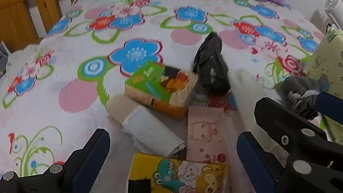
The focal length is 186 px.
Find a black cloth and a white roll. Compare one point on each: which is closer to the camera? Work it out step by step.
Black cloth: at (211, 63), depth ~ 19.7 cm
White roll: at (152, 133), depth ~ 16.7 cm
Depths: 16.7 < 19.7
Closer to the camera: white roll
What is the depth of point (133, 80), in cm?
20.1
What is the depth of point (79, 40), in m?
0.309
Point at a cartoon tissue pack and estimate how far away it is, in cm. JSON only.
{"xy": [178, 191], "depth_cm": 11.7}
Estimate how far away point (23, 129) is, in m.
0.171
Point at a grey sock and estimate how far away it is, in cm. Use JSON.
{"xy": [298, 92], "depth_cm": 18.6}
